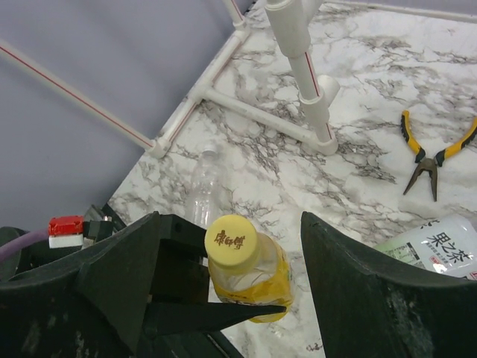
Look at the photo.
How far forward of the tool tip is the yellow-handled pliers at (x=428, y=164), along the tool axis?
The yellow-handled pliers at (x=428, y=164): 23.0 centimetres.
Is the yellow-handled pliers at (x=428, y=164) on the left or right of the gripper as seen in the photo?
Right.
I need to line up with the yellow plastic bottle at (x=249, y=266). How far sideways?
Close to 1.1 centimetres to the right.
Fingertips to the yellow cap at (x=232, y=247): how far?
1.9 centimetres, roughly.
